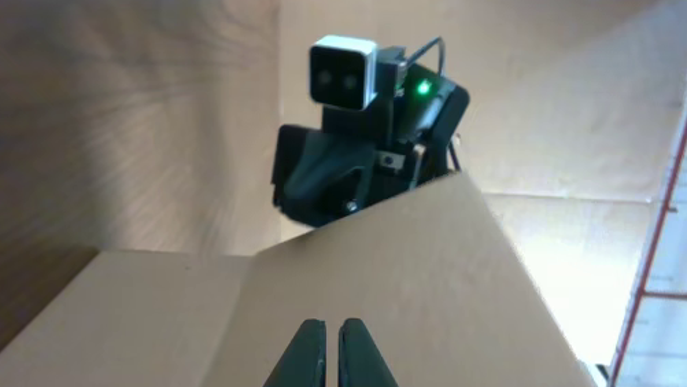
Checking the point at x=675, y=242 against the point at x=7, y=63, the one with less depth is the point at x=7, y=63.
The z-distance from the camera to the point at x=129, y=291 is 23.9 centimeters.
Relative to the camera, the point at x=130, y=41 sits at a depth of 30.3 centimeters.
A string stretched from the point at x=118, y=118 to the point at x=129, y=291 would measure 12.1 centimeters.
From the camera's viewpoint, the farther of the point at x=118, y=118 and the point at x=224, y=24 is the point at x=224, y=24.
